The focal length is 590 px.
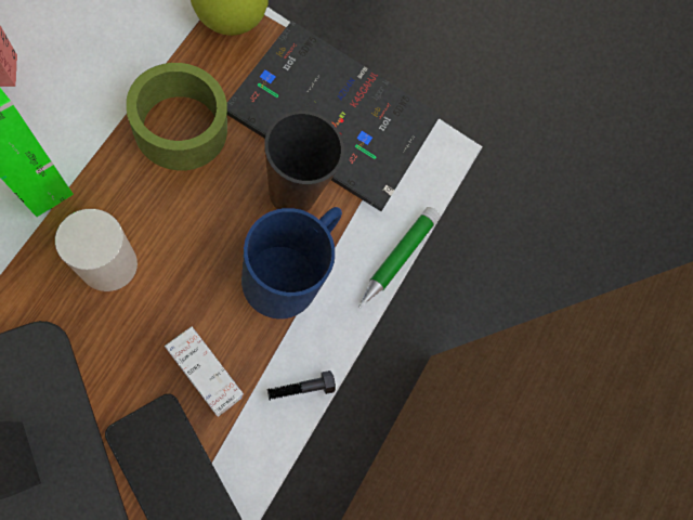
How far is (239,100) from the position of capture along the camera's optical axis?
637mm

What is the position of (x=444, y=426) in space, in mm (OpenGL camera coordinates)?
(187, -317, -1132)

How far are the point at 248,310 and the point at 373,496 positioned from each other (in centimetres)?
85.5

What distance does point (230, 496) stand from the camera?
537 millimetres

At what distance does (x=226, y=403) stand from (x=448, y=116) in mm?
1458

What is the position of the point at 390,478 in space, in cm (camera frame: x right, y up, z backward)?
(9.3, -46.1, -125.3)

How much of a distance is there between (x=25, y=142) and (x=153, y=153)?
0.135 m

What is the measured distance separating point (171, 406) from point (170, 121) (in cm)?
29.3

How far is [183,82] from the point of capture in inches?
24.03

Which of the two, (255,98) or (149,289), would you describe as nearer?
(149,289)

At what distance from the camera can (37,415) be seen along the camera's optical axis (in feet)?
1.703

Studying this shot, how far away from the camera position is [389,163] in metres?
0.650

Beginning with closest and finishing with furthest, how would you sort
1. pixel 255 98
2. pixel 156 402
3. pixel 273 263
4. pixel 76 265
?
pixel 76 265, pixel 156 402, pixel 273 263, pixel 255 98

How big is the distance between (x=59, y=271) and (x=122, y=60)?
239 mm

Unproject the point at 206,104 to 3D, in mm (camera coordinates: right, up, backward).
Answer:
(-150, 166, -635)

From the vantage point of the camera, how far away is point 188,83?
611mm

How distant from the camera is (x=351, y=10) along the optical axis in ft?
5.948

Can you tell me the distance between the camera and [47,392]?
1.723 ft

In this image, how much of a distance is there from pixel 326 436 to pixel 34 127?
3.495 ft

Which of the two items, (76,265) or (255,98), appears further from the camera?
(255,98)

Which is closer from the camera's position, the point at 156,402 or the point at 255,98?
the point at 156,402

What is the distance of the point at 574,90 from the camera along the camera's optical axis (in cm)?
188.8

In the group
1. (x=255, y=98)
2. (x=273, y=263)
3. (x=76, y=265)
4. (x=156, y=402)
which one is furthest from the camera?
(x=255, y=98)
